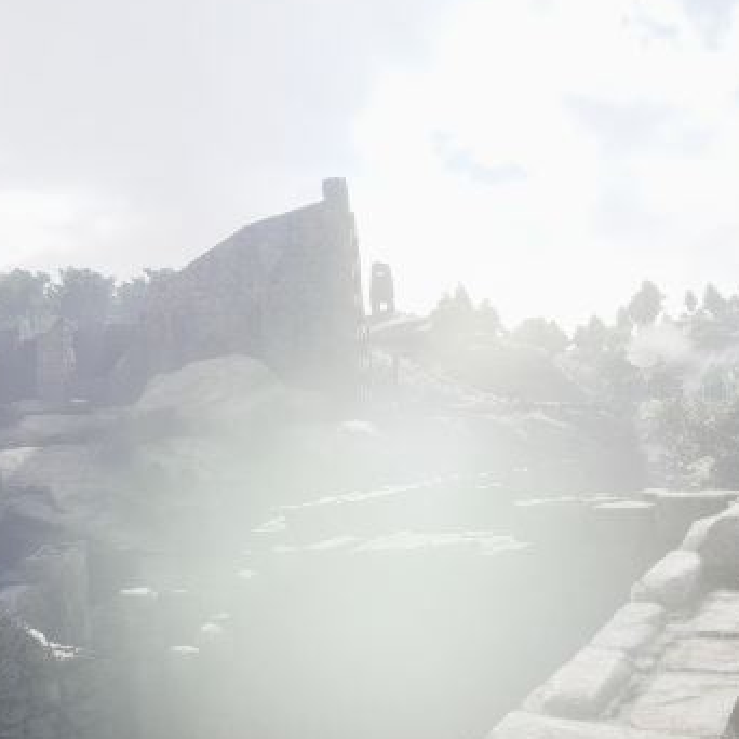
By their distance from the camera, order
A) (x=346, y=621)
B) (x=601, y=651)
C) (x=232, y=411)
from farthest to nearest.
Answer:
1. (x=232, y=411)
2. (x=346, y=621)
3. (x=601, y=651)

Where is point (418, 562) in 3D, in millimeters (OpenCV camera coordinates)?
(605, 2258, 7971)

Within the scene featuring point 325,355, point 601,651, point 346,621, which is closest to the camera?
point 601,651

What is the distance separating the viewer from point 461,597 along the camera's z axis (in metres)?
7.68

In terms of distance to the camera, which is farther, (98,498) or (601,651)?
(98,498)

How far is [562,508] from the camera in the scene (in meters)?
6.83

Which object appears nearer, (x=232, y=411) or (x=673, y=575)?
(x=673, y=575)

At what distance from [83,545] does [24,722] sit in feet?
49.6

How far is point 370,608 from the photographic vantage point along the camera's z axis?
27.8 ft

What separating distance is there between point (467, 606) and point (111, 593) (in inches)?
874

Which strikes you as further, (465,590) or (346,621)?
(346,621)

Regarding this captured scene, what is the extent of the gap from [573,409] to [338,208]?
59.9ft

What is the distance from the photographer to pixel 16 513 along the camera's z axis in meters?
26.9

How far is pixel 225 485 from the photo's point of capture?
1083 inches

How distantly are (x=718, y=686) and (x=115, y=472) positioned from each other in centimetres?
2993

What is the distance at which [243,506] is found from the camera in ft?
91.3

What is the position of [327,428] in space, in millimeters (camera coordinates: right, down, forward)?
(-1658, 2669, 30879)

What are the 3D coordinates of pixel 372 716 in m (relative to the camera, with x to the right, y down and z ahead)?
(0.08, 4.25, 8.42)

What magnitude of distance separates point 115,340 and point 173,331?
6921 mm

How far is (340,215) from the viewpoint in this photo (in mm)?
37647

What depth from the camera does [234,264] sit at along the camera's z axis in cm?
3792

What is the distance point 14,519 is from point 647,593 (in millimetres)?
28159

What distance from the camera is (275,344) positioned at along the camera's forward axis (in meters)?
37.3
